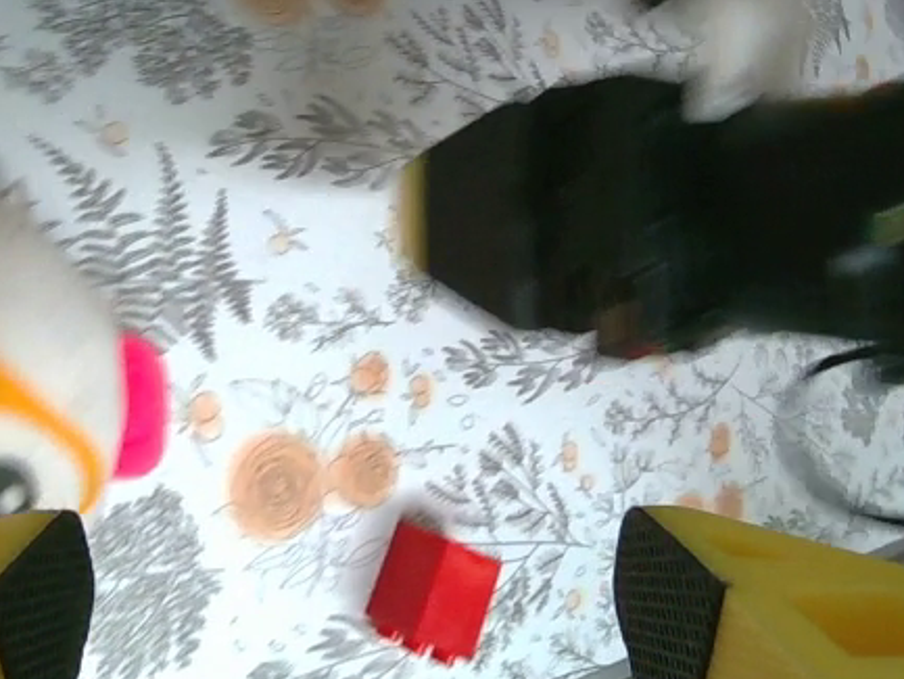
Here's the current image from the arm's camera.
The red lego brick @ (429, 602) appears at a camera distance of 29.7 cm.
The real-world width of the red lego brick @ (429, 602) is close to 4.3 cm.
